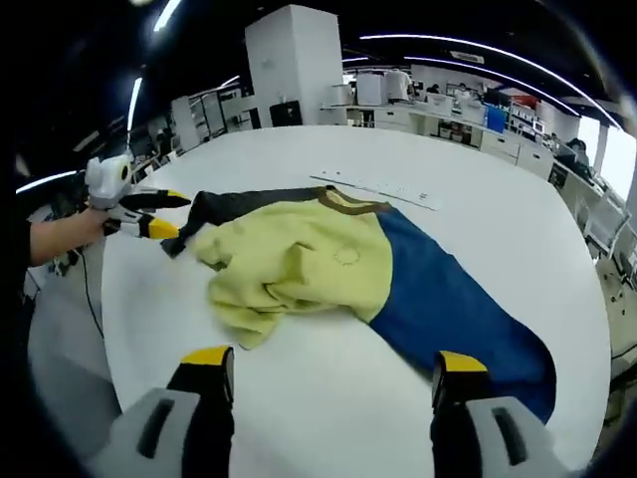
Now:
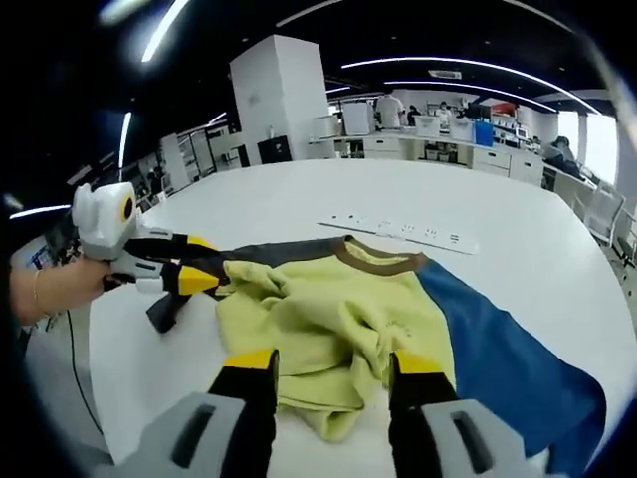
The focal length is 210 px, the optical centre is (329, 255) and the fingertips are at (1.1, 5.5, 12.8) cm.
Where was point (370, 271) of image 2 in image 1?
[340, 211]
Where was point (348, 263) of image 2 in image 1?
[325, 204]
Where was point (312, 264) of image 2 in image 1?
[295, 204]
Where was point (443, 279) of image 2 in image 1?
[398, 221]
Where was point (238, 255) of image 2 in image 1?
[242, 197]
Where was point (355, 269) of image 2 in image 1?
[329, 209]
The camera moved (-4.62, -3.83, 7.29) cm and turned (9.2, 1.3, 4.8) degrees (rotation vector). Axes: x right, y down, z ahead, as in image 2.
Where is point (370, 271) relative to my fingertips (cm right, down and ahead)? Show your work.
Same point in image 1: (340, 211)
Lens distortion: small
With the camera's turn undone = (340, 211) rotated by (-9.2, -1.3, -4.8) degrees = (333, 245)
Shift in x = 333 - 370 = -37 px
Pixels from centre = 333 - 329 = 4 px
Depth = (focal length * move right - pixels from centre * move ahead) / shift = (210 * (-4.62) - 4 * 7.29) / (-37) = (-970.2 - 29.16) / (-37) = -999.36 / (-37) = 27.0 cm
Right of the camera = (x - centre x) * depth / focal length = (370 - 329) * 27.0 / 210 = 5.3 cm
Down from the camera = (y - centre y) * depth / focal length = (271 - 255) * 27.0 / 210 = 2.1 cm
Offset = (right, down, depth) - fingertips = (5.3, 2.1, 27.0) - (1.1, 5.5, 12.8) = (4.2, -3.4, 14.2) cm
Between the fingers? no
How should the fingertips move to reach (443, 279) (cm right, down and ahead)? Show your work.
Same point in image 1: (398, 221)
Lens distortion: too large to triangulate
Depth: about 23.4 cm
Right of the camera: about 14.3 cm
Down from the camera: about 3.0 cm
Offset = (right, down, depth) - fingertips = (14.3, 3.0, 23.4) - (1.1, 5.5, 12.8) = (13.2, -2.5, 10.6) cm
Between the fingers? no
